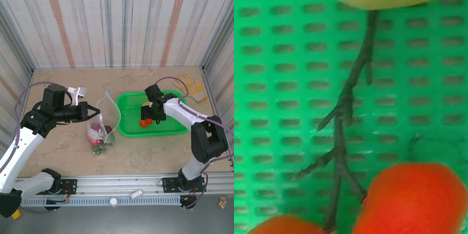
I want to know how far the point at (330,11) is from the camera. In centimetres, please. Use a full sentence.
Looking through the camera, the point at (330,11) is about 14.6 centimeters away.
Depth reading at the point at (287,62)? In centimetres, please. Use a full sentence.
From where the picture was taken, the point at (287,62) is about 15.1 centimeters away.
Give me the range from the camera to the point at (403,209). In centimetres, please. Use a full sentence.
The point at (403,209) is at a depth of 11.2 centimeters.
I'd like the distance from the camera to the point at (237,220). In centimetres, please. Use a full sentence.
The photo places the point at (237,220) at a depth of 16.4 centimeters.
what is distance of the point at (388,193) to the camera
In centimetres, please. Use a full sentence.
As far as I can tell, the point at (388,193) is 11.6 centimeters from the camera.
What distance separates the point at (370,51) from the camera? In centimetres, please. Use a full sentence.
Relative to the camera, the point at (370,51) sits at a depth of 14.3 centimeters.
